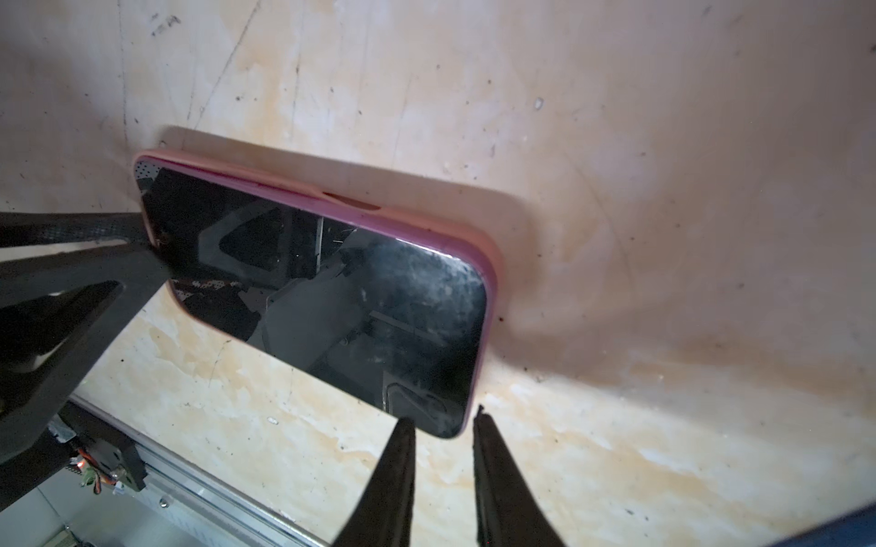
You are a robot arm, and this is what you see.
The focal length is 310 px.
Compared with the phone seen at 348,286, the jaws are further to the right in the image.
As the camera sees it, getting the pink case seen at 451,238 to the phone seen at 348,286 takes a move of 33 millimeters to the left, 14 millimeters down and 11 millimeters forward.
